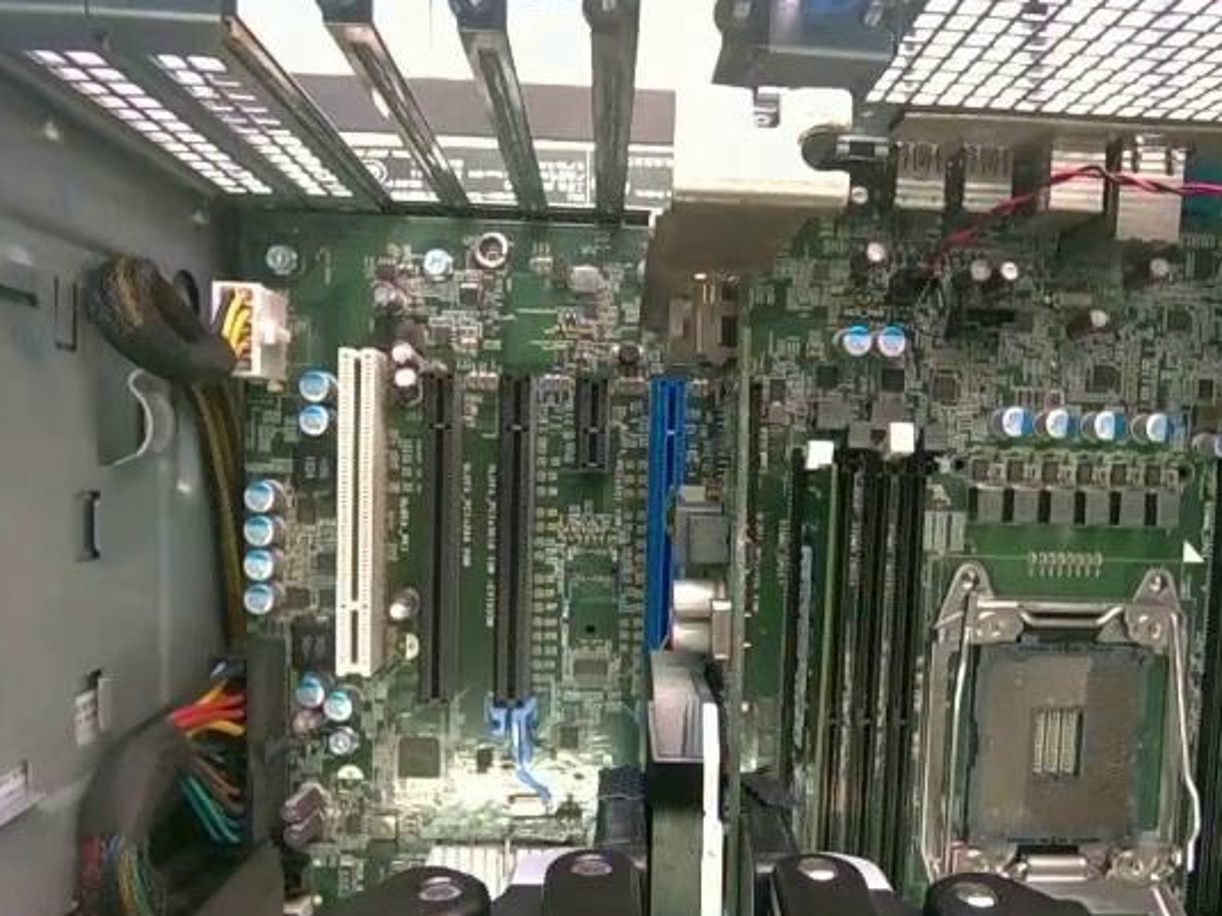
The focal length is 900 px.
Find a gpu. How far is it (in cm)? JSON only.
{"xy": [688, 839], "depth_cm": 12.9}
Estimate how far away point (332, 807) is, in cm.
25.1
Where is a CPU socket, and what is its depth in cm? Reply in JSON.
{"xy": [1051, 736], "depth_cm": 25.8}
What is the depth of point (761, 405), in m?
0.249
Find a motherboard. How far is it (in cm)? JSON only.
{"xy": [581, 601], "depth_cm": 25.1}
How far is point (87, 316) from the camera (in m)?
0.180
